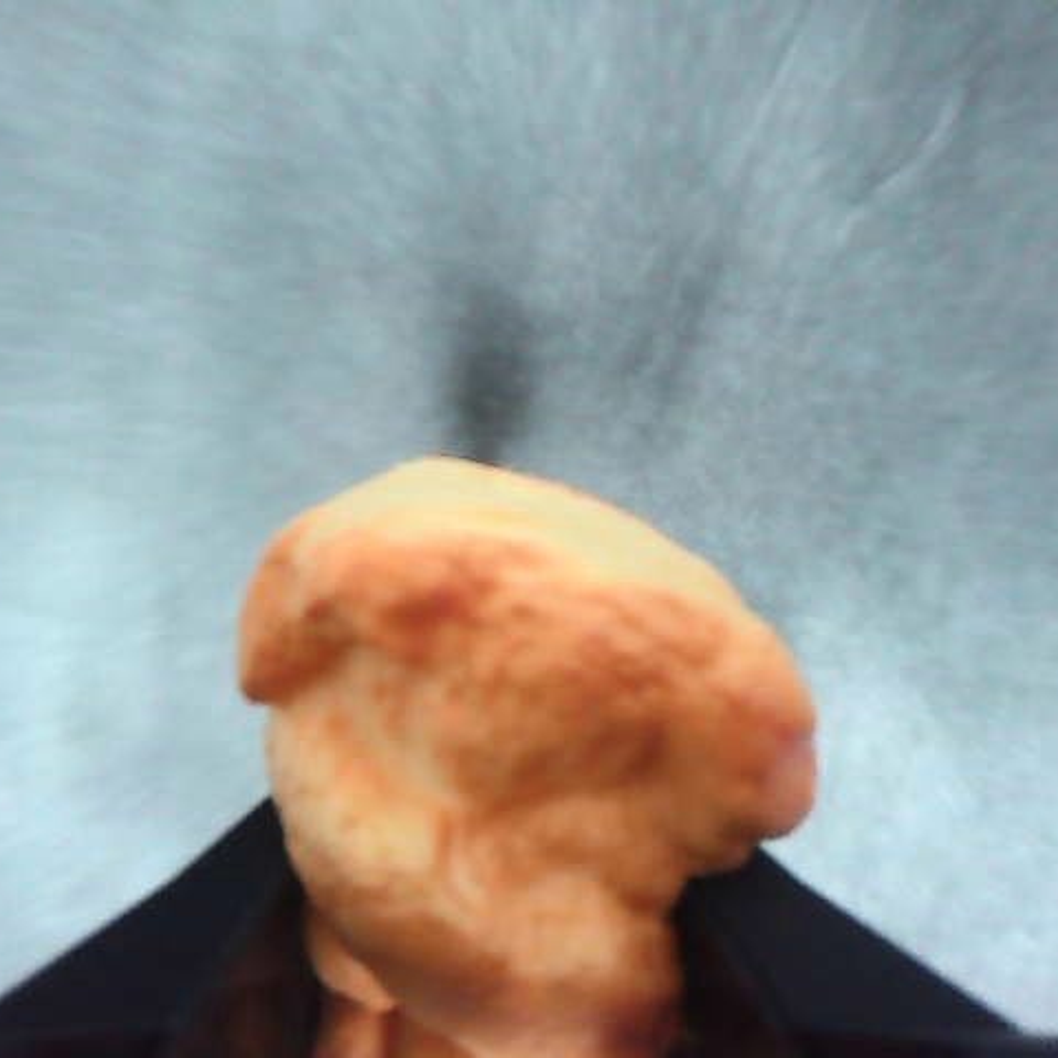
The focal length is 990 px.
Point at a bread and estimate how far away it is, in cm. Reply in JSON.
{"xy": [512, 739], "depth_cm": 7.7}
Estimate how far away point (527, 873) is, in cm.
7.7
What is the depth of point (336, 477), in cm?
16.2
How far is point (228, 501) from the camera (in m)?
0.16
